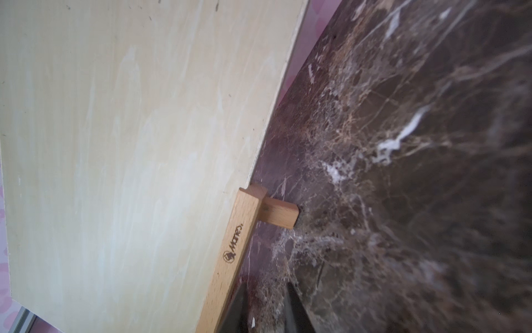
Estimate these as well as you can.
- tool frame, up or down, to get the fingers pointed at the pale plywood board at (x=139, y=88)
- Up.
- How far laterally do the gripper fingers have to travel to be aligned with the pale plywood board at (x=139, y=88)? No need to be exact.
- Left by 0.08 m.
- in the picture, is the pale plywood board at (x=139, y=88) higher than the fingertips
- Yep.
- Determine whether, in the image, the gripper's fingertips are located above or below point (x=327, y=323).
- Above.
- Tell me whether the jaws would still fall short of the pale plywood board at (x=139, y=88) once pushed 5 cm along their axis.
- Yep.
